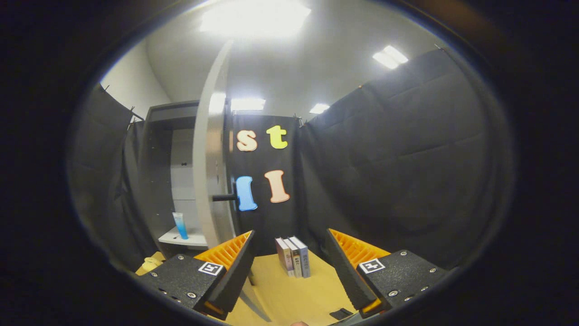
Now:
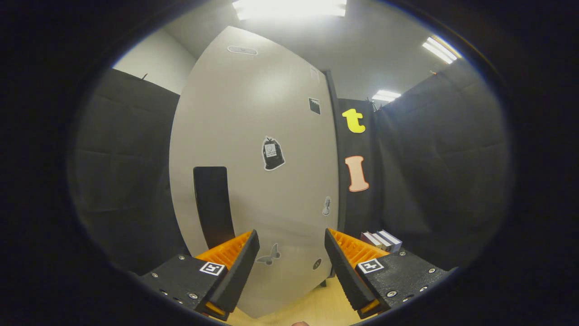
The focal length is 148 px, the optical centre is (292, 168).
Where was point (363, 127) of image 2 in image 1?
[285, 143]
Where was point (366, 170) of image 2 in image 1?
[286, 183]
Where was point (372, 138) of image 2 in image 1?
[294, 153]
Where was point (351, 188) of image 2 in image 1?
[272, 200]
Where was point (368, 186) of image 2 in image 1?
[289, 197]
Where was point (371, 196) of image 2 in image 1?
[292, 206]
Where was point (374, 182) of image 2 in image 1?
[295, 193]
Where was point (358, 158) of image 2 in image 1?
[278, 172]
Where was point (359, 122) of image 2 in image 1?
[282, 139]
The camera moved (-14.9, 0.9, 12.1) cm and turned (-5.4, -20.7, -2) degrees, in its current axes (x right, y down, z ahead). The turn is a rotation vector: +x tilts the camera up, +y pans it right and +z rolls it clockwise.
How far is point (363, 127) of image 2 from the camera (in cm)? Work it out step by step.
Match in image 1: (285, 143)
Lens distortion: too large to triangulate
Depth by eye ≈ 92.1 cm
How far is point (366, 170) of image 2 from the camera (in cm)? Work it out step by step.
Match in image 1: (286, 183)
Lens distortion: too large to triangulate
Depth by eye ≈ 88.1 cm
